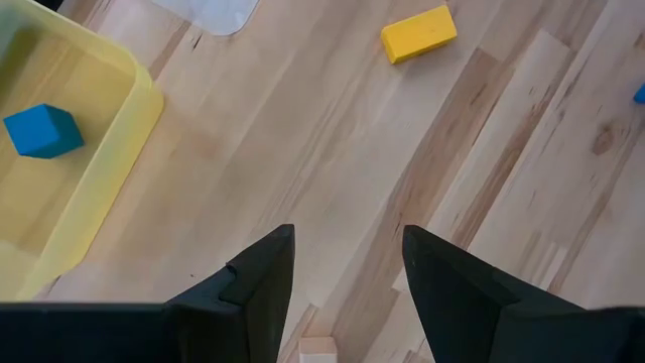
range the blue cube at (43, 132) to point (458, 289)	11 inches
the blue cube at (43, 132) observed depth	9 inches
farther item, point (88, 134) vs the yellow bin at (132, 101)	point (88, 134)
point (458, 289)-point (400, 313) closer to camera	point (458, 289)
depth at point (494, 245)	12 inches
point (171, 14) depth estimate	11 inches
distance camera to point (481, 190)	12 inches
